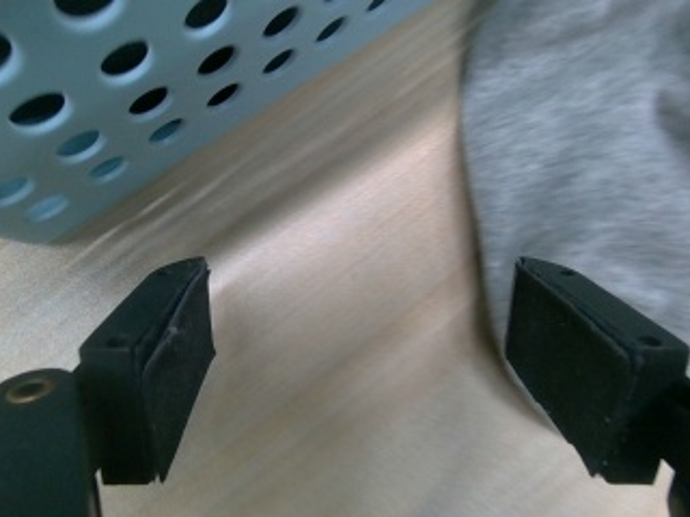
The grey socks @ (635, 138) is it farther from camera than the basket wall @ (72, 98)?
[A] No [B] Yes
B
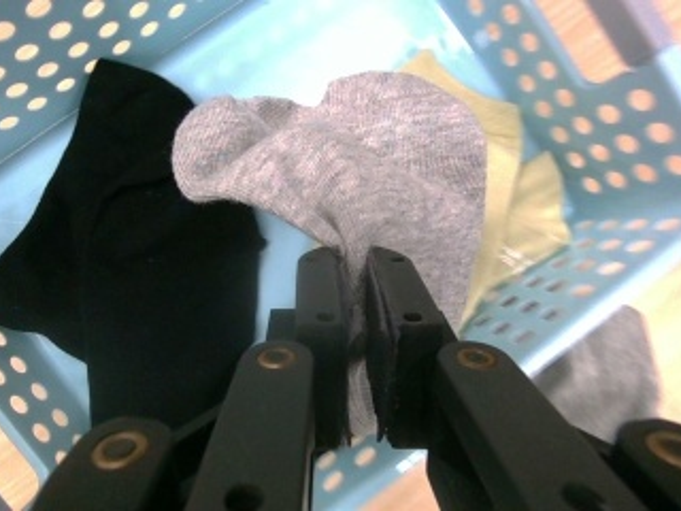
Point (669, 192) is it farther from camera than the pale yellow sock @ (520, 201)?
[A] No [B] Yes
A
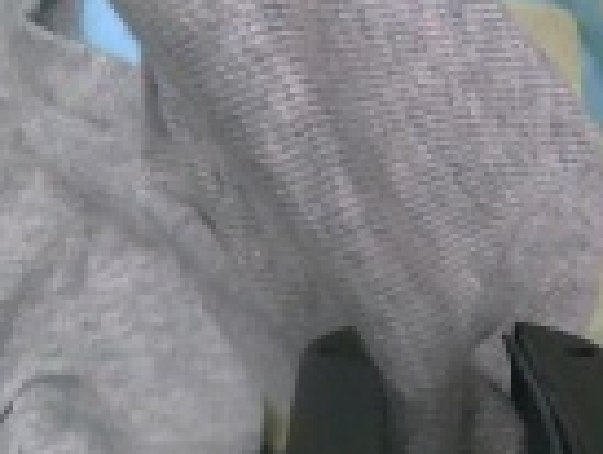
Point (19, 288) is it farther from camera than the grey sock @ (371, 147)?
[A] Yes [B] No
A
